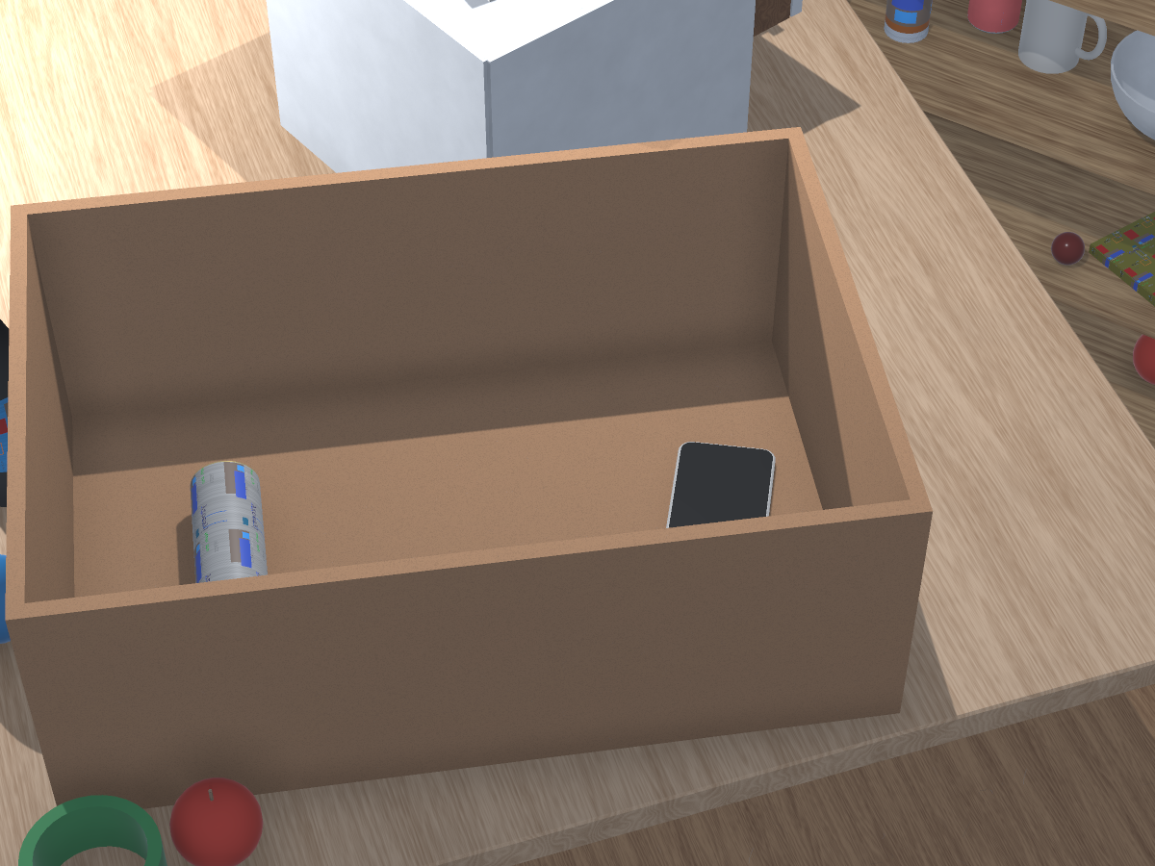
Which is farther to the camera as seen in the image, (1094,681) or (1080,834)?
(1080,834)

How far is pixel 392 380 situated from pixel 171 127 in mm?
397

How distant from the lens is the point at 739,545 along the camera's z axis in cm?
155.4

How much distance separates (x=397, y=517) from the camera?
184.5 centimetres

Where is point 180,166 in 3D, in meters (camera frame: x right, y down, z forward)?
(-0.357, -0.239, 2.138)

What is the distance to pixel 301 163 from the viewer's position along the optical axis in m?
2.141

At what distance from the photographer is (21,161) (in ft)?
7.031

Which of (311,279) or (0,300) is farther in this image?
(0,300)

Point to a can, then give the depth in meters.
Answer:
(227, 522), 1.770 meters

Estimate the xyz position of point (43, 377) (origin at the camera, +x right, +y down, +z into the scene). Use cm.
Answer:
(-39.3, -4.1, 175.0)

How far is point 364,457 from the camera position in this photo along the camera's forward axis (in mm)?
1889

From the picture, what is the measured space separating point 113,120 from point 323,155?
207mm

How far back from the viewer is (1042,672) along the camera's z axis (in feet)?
5.725

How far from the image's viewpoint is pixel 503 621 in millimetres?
1574

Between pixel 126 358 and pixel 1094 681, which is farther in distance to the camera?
pixel 126 358

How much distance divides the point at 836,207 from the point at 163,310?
0.614 metres

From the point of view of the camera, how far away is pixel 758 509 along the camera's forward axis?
1.840 meters

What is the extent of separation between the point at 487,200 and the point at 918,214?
1.507 feet
